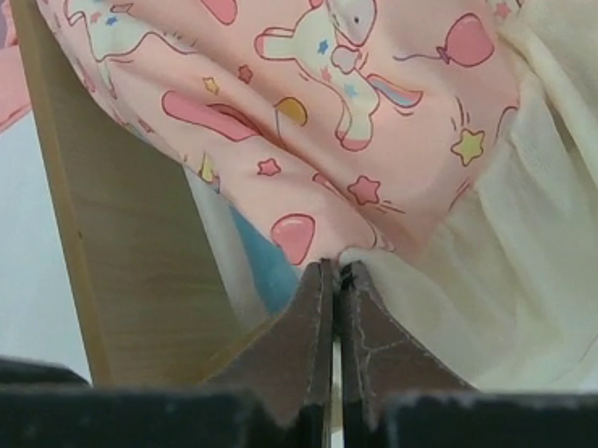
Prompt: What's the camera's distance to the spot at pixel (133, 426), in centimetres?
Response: Roughly 3.4 centimetres.

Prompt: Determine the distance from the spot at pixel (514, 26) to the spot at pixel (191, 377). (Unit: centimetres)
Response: approx 19.3 centimetres

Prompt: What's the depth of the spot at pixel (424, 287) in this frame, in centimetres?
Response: Roughly 16.0 centimetres from the viewpoint.

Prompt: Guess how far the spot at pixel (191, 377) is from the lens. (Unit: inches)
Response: Roughly 10.8 inches from the viewpoint.

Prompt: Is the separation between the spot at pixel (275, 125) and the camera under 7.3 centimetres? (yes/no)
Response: no

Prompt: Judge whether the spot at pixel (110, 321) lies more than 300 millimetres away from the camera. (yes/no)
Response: no

